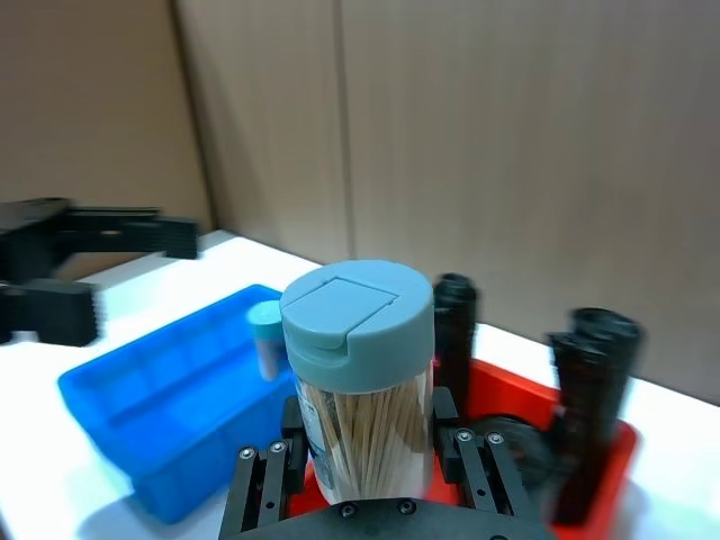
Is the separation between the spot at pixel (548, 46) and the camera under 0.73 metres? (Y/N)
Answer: Y
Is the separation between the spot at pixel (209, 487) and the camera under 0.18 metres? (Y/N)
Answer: N
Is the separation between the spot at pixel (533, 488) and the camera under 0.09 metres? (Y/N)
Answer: N
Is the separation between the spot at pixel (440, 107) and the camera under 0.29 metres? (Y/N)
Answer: N
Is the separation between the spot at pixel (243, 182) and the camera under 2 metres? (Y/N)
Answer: Y
